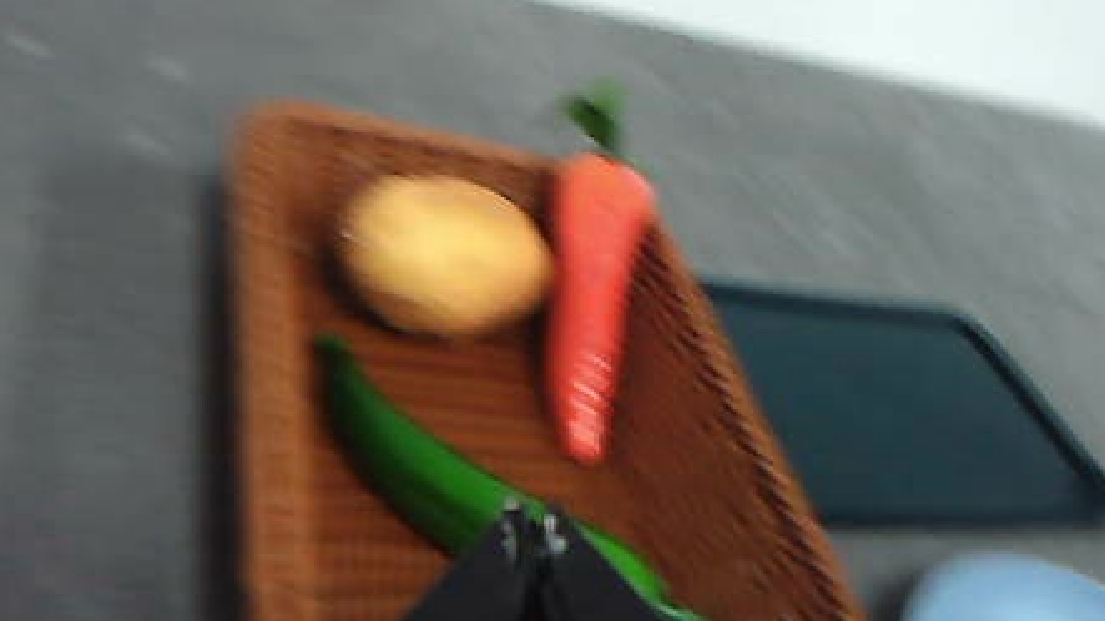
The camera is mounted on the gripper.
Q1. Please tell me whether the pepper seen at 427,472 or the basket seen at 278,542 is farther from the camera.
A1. pepper

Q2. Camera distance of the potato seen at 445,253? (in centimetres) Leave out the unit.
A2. 42.6

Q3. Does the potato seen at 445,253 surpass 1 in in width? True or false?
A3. true

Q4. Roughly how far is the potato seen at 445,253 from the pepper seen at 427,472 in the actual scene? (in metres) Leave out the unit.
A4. 0.091

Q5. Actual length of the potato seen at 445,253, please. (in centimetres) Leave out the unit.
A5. 8.9

